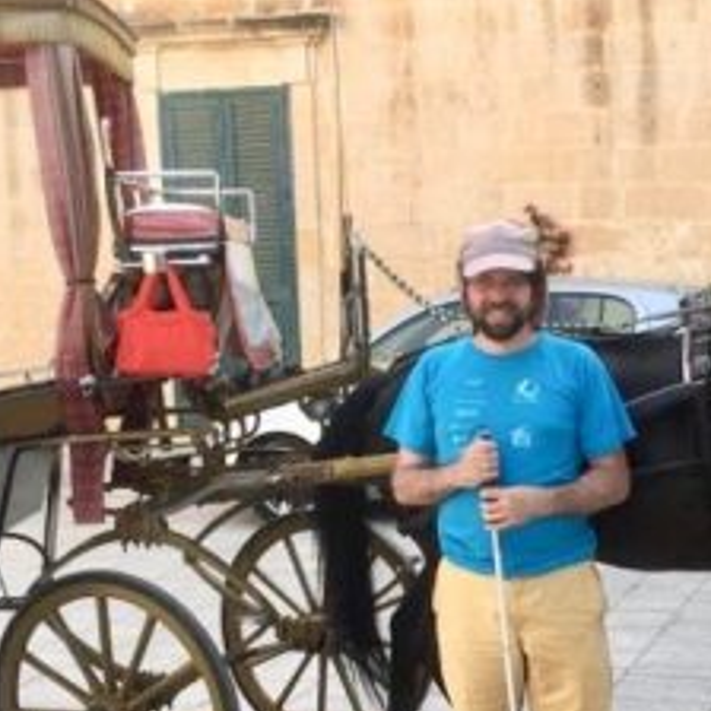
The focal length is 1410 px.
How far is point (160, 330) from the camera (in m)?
3.849
